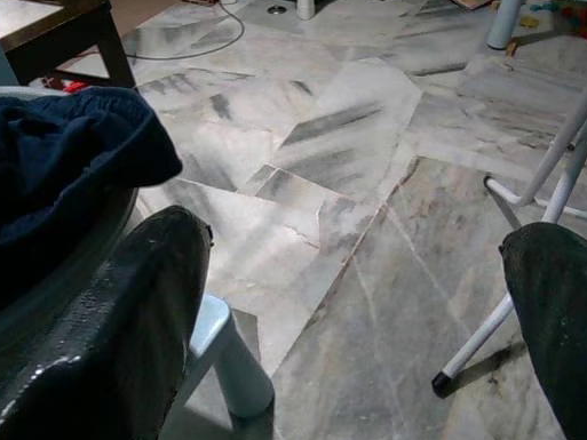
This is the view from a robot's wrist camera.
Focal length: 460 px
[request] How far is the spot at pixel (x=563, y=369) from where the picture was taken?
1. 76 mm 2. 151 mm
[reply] 1.
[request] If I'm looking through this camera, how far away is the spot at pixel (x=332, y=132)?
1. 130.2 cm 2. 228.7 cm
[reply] 1.
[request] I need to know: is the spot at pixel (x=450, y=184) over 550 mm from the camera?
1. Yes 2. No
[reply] 1.
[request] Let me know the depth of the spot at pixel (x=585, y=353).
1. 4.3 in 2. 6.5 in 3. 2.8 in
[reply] 3.
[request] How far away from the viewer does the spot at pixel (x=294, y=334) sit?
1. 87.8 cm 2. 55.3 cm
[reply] 1.
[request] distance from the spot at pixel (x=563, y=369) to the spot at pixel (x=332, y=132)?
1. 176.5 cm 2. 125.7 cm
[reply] 2.
